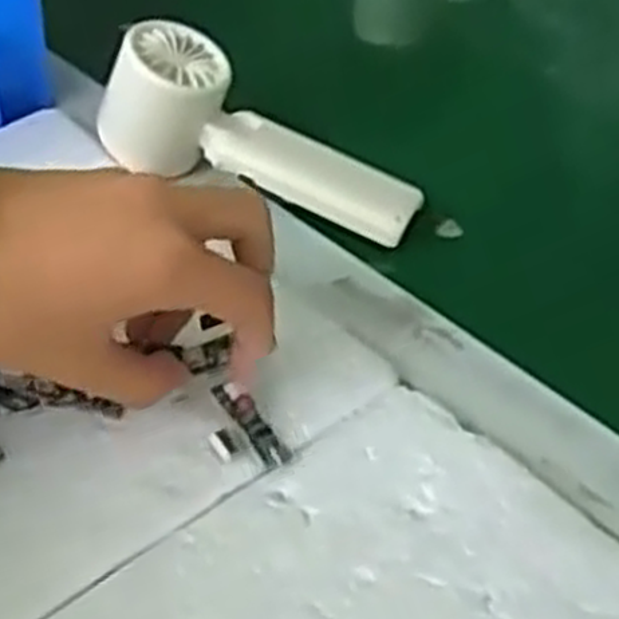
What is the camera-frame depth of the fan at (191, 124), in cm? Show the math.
Edges: (100, 101), (424, 200)
Actual size across the view ≈ 16.9 cm
Size in pixels = √((424 - 100)² + (200 - 101)²) = 339 px
Focal length ≈ 1040 px
Distance from the camera = focal length · actual size / size in pixels = 1040 · 16.9 / 339 = 51.8 cm
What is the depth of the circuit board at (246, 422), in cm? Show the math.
Edges: (213, 387), (271, 470)
Actual size across the view ≈ 3.9 cm
Size in pixels = √((271 - 213)² + (470 - 387)²) = 101 px
Distance from the camera = focal length · actual size / size in pixels = 1040 · 3.9 / 101 = 40.2 cm
